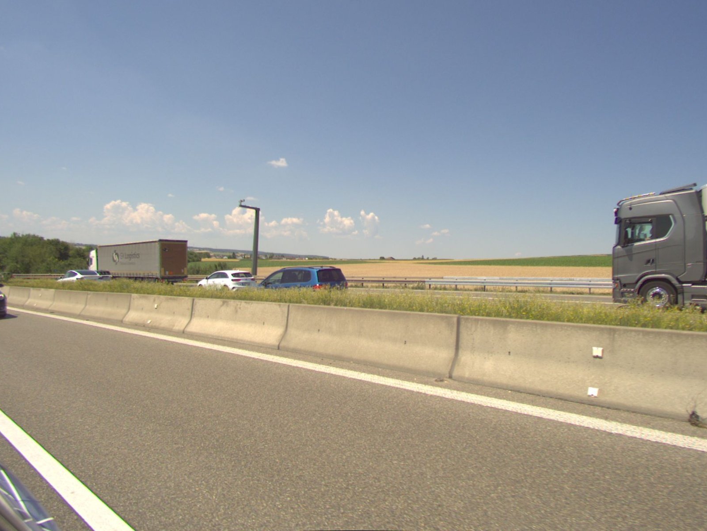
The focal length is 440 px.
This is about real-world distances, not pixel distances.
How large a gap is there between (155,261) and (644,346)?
127ft

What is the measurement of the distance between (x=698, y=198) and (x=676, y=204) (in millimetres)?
586

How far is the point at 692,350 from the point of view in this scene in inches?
166

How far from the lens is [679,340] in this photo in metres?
4.25

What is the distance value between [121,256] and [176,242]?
26.2 feet

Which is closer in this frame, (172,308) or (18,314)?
(172,308)

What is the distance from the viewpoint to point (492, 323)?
219 inches

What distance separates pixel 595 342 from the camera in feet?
15.6

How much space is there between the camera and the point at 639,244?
1478 cm

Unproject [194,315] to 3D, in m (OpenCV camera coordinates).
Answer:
(-3.70, 1.12, 10.29)

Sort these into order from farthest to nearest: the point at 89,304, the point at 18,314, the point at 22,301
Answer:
1. the point at 22,301
2. the point at 18,314
3. the point at 89,304

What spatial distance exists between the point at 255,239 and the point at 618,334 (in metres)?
42.9

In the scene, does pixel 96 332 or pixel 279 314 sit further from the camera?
pixel 96 332

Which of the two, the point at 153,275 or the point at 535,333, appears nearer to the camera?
the point at 535,333

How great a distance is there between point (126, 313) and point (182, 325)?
334 centimetres

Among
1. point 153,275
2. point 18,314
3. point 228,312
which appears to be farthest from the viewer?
point 153,275

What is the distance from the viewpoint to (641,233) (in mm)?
14477

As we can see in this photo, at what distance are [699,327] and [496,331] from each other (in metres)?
2.34

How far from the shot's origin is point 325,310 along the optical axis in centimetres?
752

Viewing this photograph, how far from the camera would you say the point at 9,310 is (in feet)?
59.8

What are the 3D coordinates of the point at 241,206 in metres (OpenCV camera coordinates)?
(-11.28, -5.70, 44.22)

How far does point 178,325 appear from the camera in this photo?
10523mm

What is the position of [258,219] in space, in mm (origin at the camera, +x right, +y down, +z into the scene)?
(-9860, -4647, 45567)
